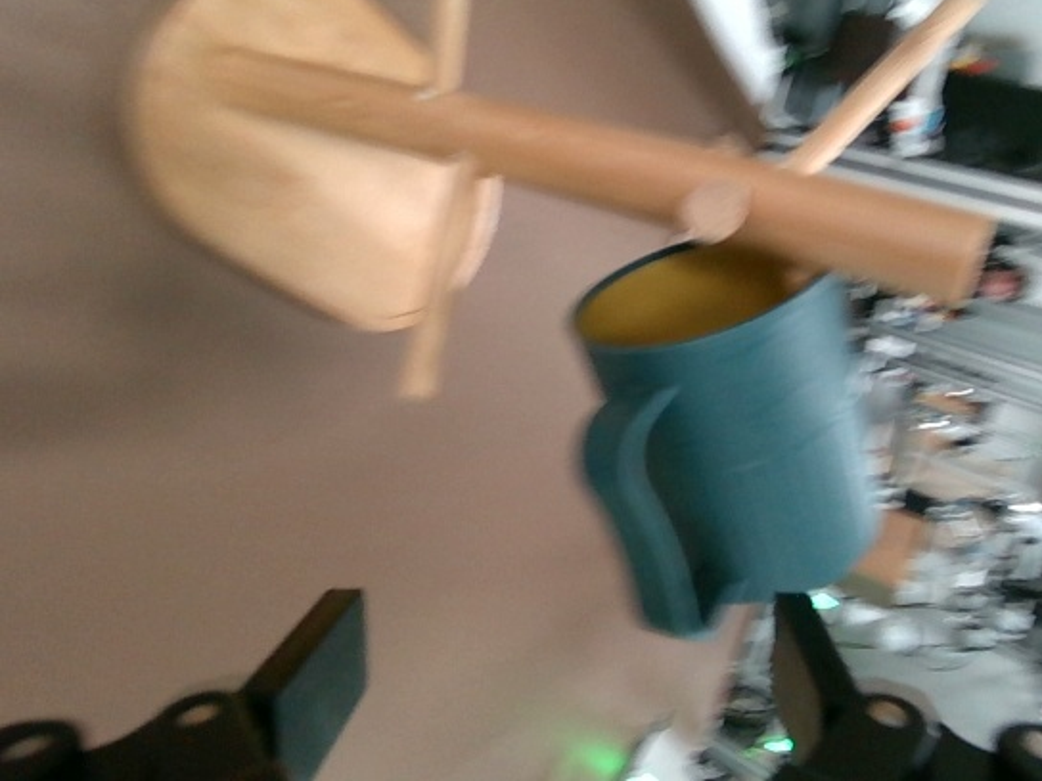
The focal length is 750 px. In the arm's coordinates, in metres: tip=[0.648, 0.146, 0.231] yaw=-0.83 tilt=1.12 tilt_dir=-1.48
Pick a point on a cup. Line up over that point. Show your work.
Cup: at (724, 464)
Where the gripper would land: (22, 301)
Gap right in the image ≈ 0.061 m
Gap up in the image ≈ -0.006 m
Image right, in the arm's axes = (cos(yaw), sin(yaw)) = (cos(-0.83), sin(-0.83)) = (0.675, -0.738)
Image up, in the arm's axes = (-sin(yaw), cos(yaw)) = (0.738, 0.675)
Move = gap right * image right + gap up * image up = 0.061 * (0.675, -0.738) + (-0.006) * (0.738, 0.675) = (0.037, -0.049) m
Goal = tip + move = (0.648, 0.146) + (0.037, -0.049) = (0.685, 0.097) m
Distance to move = sqrt(0.037^2 + (-0.049)^2) = 0.061 m
Already lined up (within 0.02 m)? 0.061 >= 0.02, so no
